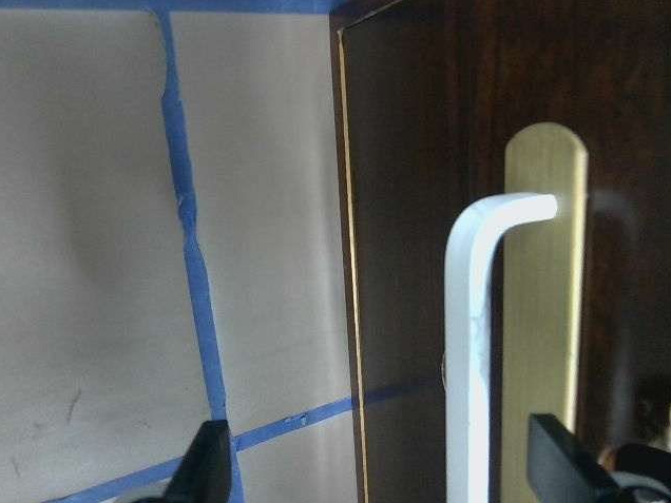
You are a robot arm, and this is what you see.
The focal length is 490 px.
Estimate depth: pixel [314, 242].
27.8 cm
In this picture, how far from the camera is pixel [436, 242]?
21.4 cm
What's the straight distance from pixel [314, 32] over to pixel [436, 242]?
13.0 cm
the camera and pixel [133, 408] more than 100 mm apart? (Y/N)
Y
